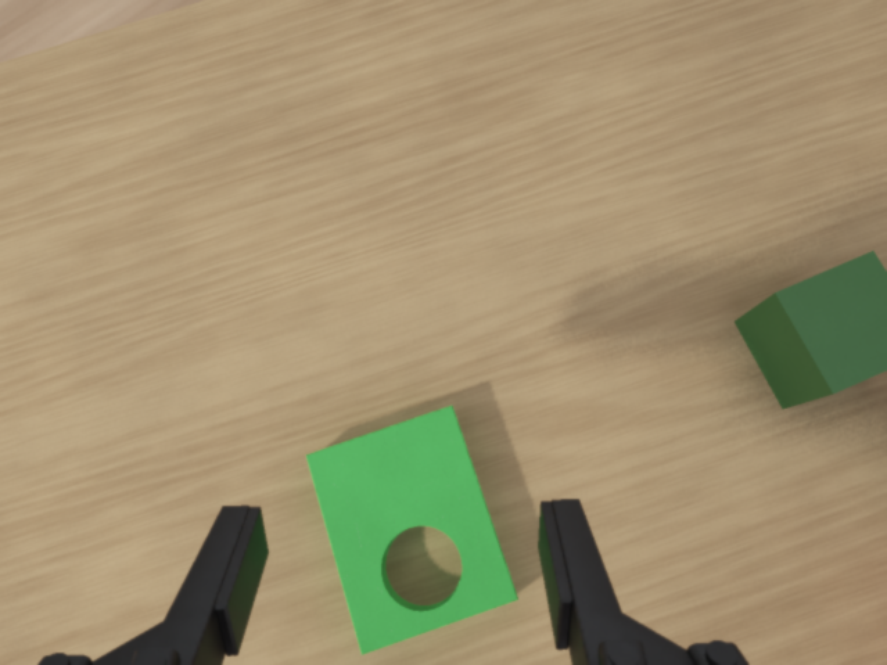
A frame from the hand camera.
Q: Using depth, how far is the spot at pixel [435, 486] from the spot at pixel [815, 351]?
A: 12cm.
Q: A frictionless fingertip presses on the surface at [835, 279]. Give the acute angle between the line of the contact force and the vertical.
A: 0°.
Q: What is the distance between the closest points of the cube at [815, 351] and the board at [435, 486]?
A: 10cm.
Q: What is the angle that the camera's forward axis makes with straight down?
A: 14°.
